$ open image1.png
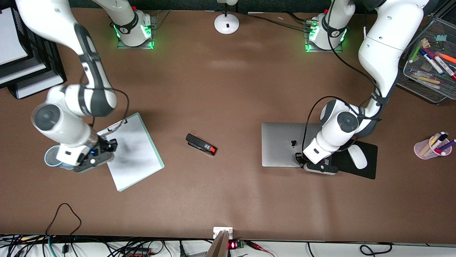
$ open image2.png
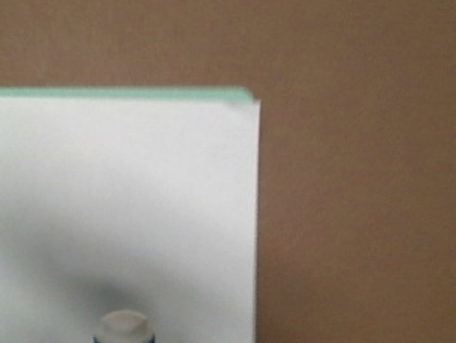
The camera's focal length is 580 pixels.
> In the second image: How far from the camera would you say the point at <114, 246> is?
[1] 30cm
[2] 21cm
1
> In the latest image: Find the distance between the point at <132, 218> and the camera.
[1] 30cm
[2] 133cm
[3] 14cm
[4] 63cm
1
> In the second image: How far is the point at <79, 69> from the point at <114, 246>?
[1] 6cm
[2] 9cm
2
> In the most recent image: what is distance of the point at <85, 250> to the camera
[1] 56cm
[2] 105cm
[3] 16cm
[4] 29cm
4
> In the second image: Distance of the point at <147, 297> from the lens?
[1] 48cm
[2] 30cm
2
